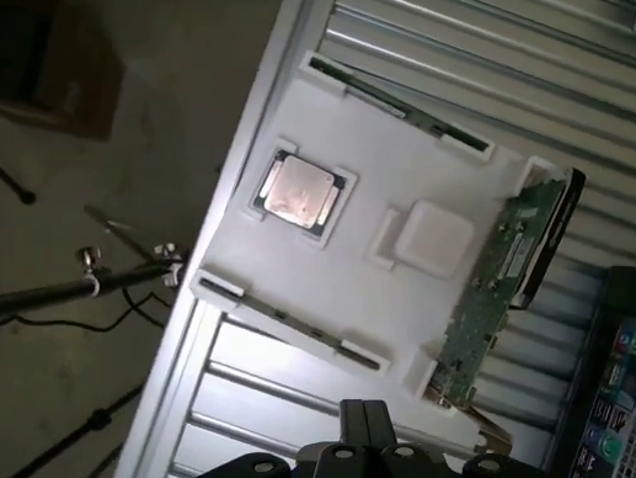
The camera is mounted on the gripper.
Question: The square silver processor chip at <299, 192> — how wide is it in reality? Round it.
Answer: 5 cm.

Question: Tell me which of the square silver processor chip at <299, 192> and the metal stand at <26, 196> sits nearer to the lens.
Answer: The square silver processor chip.

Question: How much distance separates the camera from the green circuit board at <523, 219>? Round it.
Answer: 30 cm.

